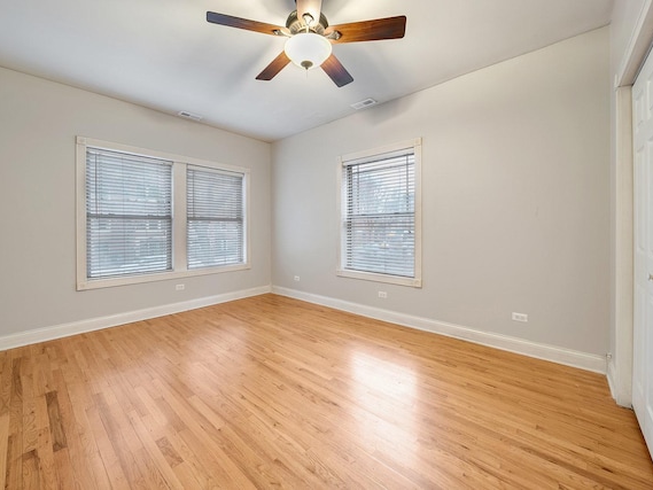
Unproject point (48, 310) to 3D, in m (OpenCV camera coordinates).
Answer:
(-3.18, 0.75, 3.02)

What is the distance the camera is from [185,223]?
4.19 m

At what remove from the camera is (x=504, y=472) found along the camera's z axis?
139 cm

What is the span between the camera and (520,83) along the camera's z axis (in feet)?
8.92

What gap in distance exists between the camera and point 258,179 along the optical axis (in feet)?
16.9

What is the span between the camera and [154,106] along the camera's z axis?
3.65m

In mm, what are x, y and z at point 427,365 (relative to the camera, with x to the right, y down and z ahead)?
(912, 1096, 2507)

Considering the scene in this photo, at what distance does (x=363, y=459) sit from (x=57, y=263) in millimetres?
3810

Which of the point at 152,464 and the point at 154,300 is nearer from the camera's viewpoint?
the point at 152,464

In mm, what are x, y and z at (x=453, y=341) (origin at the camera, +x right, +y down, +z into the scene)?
(1394, 1061, 3042)

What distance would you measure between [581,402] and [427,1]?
3098 mm

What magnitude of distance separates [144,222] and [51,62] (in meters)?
1.91

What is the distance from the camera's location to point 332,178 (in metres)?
4.34

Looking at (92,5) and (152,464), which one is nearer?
(152,464)

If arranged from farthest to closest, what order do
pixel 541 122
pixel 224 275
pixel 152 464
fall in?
pixel 224 275
pixel 541 122
pixel 152 464

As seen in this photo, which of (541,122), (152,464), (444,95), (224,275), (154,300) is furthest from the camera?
(224,275)

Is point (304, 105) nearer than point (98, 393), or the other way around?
point (98, 393)

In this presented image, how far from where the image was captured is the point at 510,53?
8.80ft

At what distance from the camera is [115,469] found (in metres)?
1.37

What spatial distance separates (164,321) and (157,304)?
383mm

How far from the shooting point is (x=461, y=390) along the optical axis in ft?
6.92

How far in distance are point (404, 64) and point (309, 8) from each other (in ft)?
4.63

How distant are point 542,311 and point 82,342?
4786 millimetres
